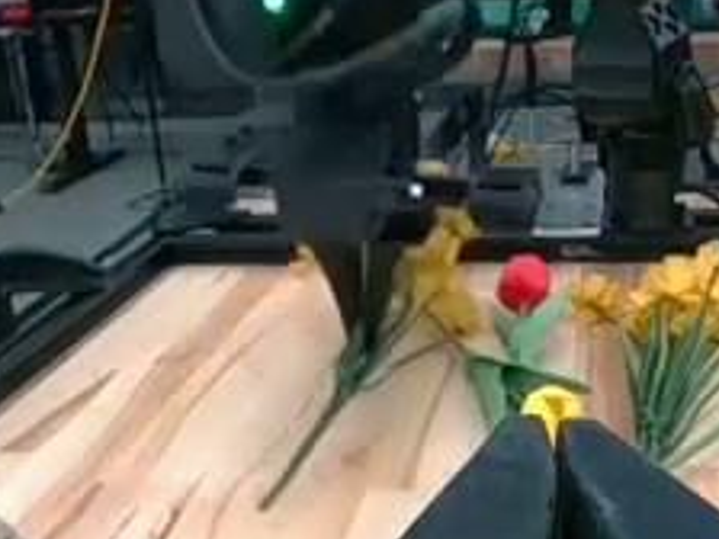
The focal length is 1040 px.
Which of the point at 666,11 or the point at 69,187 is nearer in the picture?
the point at 666,11

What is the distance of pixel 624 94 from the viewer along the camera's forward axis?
0.694 m

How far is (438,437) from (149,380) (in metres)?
0.189

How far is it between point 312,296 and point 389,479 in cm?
26.3

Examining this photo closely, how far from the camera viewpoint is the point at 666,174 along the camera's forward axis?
73.1 cm

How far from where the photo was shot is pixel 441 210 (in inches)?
20.60

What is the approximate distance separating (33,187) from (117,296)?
155.04 inches

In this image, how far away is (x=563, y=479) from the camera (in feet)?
0.293

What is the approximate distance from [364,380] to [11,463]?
7.31 inches

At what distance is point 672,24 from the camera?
2.260 feet

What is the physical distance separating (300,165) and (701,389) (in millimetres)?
239

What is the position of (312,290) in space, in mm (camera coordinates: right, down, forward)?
(-31, 15, 739)

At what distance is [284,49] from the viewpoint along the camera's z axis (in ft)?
1.475

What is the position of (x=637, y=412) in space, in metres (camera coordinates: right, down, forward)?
(0.142, 0.073, 0.517)

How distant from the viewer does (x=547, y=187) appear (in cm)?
88.6

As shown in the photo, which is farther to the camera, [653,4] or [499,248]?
[499,248]

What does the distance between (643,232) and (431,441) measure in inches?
12.12

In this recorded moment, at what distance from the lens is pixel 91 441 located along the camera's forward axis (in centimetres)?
55.0

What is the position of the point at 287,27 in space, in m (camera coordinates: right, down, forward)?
(-0.029, -0.102, 0.446)

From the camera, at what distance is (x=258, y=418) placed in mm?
557

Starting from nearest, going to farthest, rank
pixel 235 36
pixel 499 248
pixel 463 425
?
pixel 235 36, pixel 463 425, pixel 499 248

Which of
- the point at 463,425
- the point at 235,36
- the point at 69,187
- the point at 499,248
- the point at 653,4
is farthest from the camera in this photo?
the point at 69,187

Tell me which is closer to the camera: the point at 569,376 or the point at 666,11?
the point at 569,376
